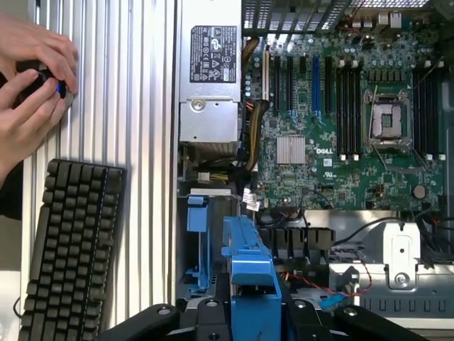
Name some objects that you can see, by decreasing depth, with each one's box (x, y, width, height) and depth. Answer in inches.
- open metal computer case: [21, 0, 433, 330]; 17.3 in
- green motherboard: [245, 30, 200, 181]; 17.2 in
- black keyboard: [19, 160, 107, 181]; 17.0 in
- silver heat sink: [277, 136, 29, 29]; 17.0 in
- silver metal bracket: [363, 222, 58, 68]; 13.9 in
- blue plastic latch: [187, 195, 21, 37]; 12.0 in

